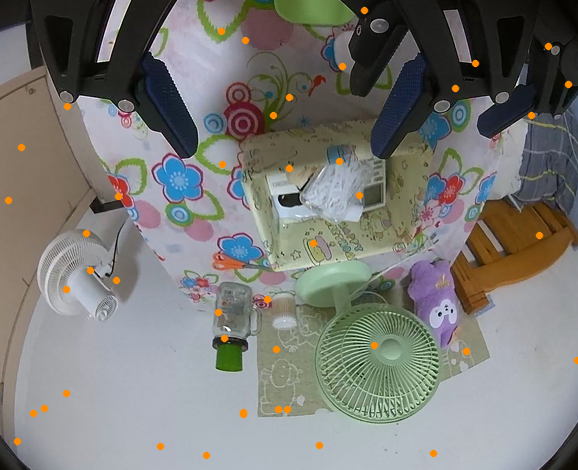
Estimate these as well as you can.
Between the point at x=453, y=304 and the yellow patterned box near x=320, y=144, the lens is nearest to the yellow patterned box near x=320, y=144.
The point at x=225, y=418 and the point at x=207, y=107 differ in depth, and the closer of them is the point at x=207, y=107.
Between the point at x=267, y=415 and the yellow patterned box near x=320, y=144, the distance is 0.53 m.
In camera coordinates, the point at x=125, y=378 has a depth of 0.46 m.
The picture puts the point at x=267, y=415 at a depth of 0.41 m.
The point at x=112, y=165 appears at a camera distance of 0.28 m.
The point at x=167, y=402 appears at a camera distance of 0.43 m.
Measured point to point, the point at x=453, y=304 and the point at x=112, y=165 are 0.74 m apart.
